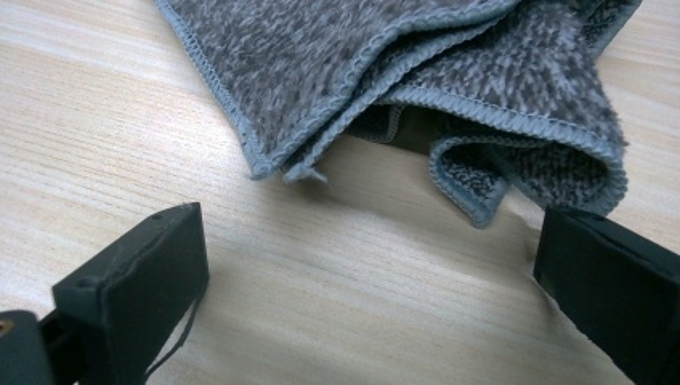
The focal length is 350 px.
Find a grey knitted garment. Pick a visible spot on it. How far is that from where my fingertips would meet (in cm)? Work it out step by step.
Where the fingertips would meet: pixel (366, 212), depth ≈ 11.2 cm
Grey knitted garment: pixel (321, 68), depth ≈ 9.3 cm
Ahead = object depth − fingertip depth = 9.3 − 11.2 = -1.9 cm
Right of the fingertips ≈ -1.4 cm
Down from the fingertips ≈ -3.9 cm
Distance = √(ahead² + right² + down²) = √((-1.9)² + (-1.4)² + (-3.9)²) = 4.6 cm
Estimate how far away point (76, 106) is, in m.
0.125
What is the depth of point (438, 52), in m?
0.085
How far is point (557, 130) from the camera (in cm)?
7.3
